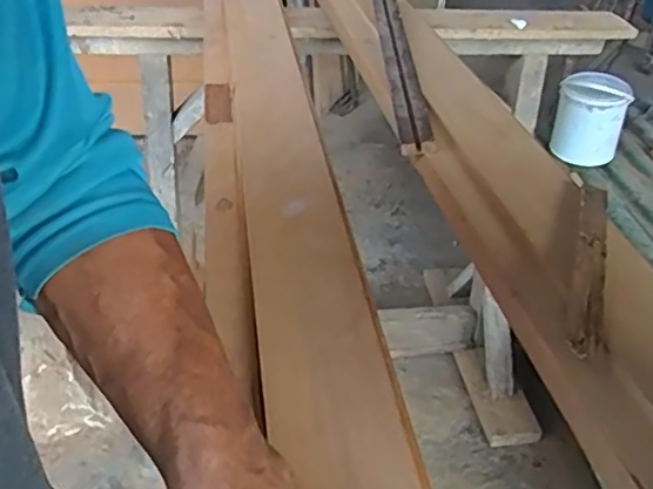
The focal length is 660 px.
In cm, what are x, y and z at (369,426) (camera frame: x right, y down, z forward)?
(2.6, 11.2, 41.9)

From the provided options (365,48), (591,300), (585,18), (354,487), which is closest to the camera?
(354,487)

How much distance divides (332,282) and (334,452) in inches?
5.97

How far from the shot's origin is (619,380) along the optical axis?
47.7 centimetres

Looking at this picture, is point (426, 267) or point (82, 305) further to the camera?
point (426, 267)

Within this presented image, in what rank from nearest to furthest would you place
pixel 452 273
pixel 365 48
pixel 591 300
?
pixel 591 300 → pixel 365 48 → pixel 452 273

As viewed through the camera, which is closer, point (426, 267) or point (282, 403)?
point (282, 403)

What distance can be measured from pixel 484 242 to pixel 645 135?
1.81 metres

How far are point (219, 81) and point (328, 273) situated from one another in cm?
41.4

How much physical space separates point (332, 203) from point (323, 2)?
651 millimetres

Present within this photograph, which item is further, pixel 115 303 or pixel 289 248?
pixel 289 248

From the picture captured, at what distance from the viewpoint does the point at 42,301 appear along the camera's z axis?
35.2 centimetres

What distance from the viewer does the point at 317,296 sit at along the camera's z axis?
20.02 inches

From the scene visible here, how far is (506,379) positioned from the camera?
154.6 centimetres

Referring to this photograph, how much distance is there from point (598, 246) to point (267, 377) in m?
0.31

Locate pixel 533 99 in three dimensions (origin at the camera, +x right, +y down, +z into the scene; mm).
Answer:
(418, -296, 1329)

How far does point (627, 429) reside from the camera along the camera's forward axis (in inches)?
17.99

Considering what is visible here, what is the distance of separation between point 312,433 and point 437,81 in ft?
1.93

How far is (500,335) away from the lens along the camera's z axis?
1.53 m

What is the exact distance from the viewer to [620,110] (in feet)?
6.17

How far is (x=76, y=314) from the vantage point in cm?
33.7

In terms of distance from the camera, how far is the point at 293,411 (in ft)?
1.39

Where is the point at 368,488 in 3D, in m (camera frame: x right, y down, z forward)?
(0.023, 0.139, 0.390)
